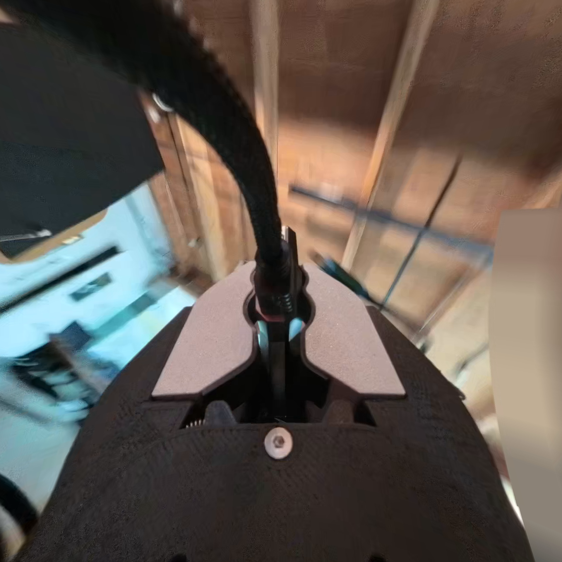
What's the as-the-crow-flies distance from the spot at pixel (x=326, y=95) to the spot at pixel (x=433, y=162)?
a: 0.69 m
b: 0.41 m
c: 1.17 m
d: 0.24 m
c

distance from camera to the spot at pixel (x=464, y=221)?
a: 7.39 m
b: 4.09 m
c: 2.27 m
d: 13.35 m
c

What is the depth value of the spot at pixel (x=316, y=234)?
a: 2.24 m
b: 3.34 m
b

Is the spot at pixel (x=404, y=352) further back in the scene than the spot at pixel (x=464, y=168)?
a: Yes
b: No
b

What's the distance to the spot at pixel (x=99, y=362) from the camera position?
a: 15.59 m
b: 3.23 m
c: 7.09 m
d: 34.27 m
b

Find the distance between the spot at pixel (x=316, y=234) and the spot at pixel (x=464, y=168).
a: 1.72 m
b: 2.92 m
a

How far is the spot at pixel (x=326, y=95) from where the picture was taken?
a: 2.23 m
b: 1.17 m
a

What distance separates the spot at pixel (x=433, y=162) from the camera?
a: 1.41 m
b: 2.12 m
b

